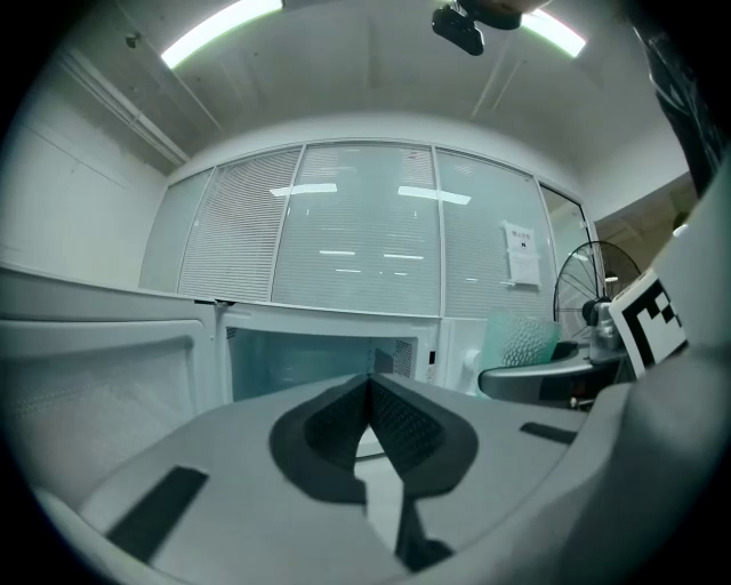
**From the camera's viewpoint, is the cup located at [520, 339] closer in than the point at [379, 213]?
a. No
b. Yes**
b

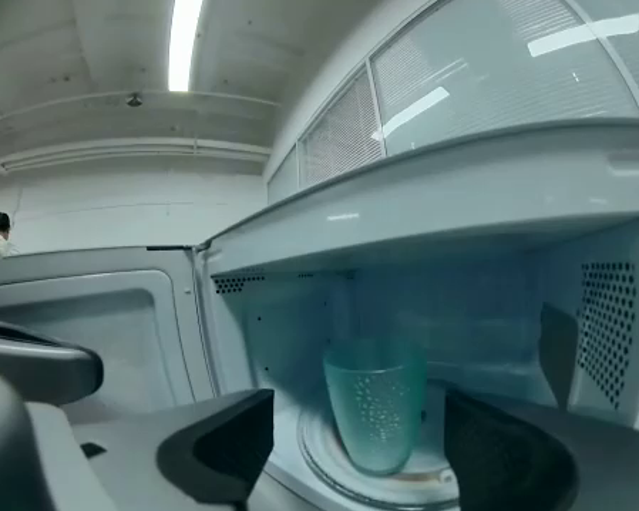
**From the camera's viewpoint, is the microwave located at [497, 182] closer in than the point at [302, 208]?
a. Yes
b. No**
a

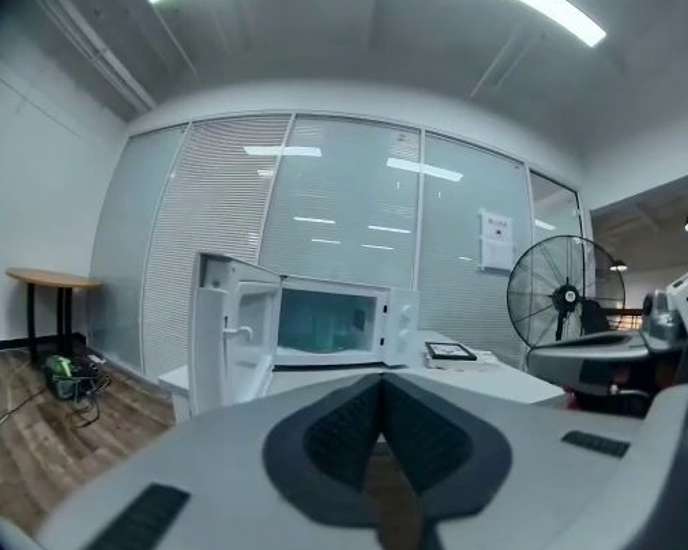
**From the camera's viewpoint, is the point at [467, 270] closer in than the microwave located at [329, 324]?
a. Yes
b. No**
b

